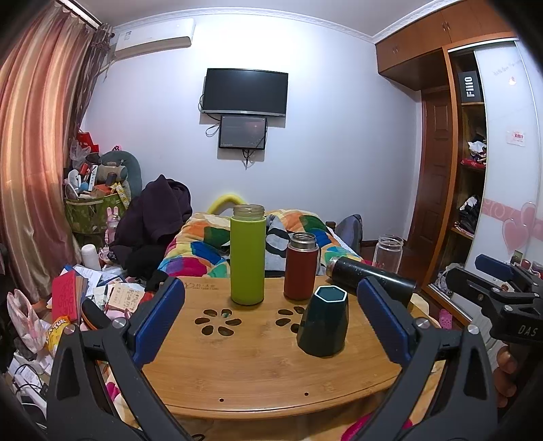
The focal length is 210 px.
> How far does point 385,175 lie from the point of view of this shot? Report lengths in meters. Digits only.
2.09
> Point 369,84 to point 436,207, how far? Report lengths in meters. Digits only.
1.57
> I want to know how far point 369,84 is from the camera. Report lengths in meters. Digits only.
1.76
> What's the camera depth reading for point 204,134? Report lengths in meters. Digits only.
1.69
